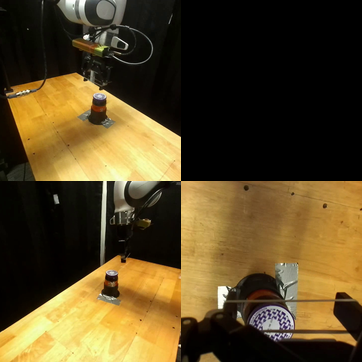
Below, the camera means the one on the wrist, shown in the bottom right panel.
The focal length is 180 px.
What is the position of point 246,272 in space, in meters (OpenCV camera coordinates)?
(-0.050, 0.002, 0.370)

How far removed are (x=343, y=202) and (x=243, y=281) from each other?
253 mm

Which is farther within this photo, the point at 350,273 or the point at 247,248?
the point at 350,273

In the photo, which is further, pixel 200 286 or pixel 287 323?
pixel 200 286

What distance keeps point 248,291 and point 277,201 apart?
18.0cm

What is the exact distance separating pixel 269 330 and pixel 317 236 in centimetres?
22.5

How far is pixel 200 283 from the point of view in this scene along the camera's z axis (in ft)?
1.168

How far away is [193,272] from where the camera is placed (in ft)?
1.148

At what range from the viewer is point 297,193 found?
36.2 centimetres

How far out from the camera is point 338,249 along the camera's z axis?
398mm

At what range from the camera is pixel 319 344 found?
9.5cm

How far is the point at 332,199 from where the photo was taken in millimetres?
378

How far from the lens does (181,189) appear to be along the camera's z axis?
12.61 inches

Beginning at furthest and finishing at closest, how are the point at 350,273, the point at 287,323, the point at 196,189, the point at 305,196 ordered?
the point at 350,273 > the point at 305,196 > the point at 196,189 > the point at 287,323

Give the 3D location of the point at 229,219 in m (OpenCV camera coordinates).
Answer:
(-0.079, -0.100, 0.346)

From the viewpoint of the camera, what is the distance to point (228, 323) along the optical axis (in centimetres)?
10.1

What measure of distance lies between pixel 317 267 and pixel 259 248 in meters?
0.127

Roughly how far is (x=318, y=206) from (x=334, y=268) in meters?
0.132

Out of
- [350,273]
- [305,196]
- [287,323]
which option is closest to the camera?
[287,323]

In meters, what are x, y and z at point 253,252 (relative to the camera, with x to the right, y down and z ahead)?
(-0.036, -0.037, 0.366)

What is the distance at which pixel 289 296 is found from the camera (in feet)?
1.302

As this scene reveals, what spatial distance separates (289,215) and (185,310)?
28.1 centimetres

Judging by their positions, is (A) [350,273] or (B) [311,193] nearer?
(B) [311,193]
